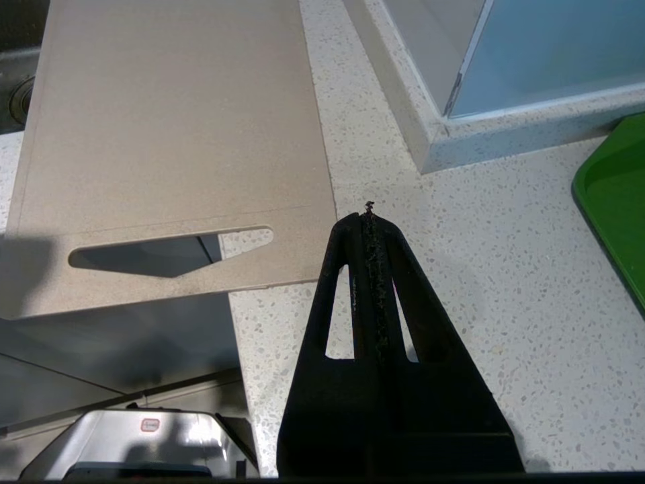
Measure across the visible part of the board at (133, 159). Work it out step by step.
Real size: about 25.5 cm
Edge pixels: (19, 159), (326, 159)
Apparent size = 326 - 19 = 307 px
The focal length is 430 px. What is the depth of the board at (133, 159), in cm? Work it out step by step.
Depth = focal length * real size / apparent size = 430 * 25.5 / 307 = 35.7 cm
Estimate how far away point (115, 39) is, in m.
0.416
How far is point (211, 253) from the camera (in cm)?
33.6
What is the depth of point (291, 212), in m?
0.334
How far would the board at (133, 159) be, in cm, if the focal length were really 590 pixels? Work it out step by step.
Depth = focal length * real size / apparent size = 590 * 25.5 / 307 = 49.0 cm
